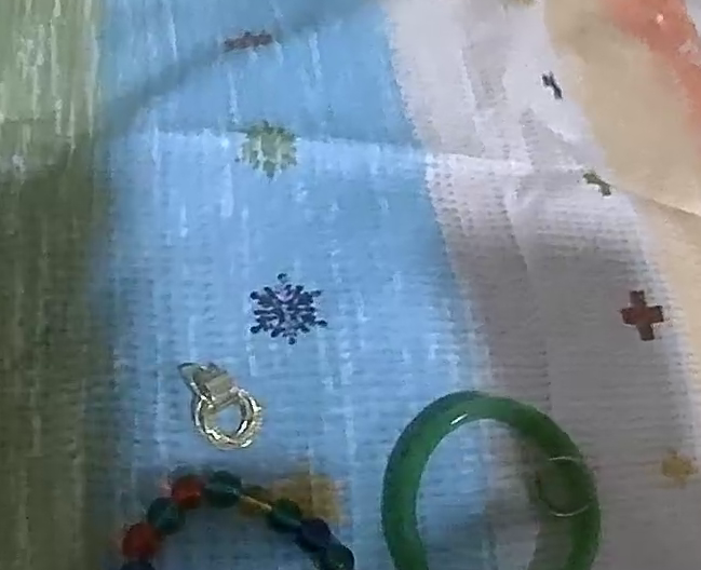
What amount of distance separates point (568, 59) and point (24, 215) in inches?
10.58

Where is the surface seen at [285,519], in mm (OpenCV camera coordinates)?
(-16, 62, 167)

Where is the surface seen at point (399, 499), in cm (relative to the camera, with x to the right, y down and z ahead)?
(1.5, 6.0, 18.3)

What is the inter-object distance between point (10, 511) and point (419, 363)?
0.417 feet

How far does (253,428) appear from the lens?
179 mm

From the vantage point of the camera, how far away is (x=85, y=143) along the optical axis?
20.6 centimetres

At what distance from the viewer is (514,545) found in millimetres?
188

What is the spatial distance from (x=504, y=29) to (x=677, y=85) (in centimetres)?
13.9

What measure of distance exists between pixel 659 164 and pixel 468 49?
0.109m

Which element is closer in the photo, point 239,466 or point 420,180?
point 239,466

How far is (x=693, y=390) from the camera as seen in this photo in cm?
24.3

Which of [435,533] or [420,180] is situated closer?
[435,533]

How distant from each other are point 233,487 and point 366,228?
0.098 m

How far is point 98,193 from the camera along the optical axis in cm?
19.8

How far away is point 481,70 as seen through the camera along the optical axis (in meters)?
0.282

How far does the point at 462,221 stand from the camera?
0.781 ft

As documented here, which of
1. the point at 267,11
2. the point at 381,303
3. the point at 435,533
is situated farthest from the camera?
the point at 267,11

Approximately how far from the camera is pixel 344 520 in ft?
0.576

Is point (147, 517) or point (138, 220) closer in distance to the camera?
point (147, 517)

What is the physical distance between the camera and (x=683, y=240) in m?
0.284

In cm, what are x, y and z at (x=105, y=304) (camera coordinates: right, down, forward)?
(-6.9, 0.5, 18.1)

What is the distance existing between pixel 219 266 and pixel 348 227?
46 mm

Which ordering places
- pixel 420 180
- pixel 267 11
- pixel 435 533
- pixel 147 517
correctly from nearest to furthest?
pixel 147 517 → pixel 435 533 → pixel 420 180 → pixel 267 11
